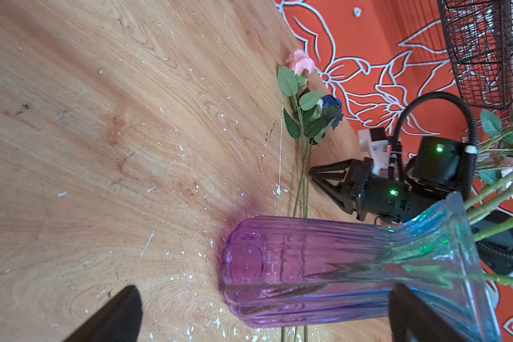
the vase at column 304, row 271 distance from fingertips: 14.7 centimetres
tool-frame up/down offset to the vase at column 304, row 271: down by 10.3 centimetres
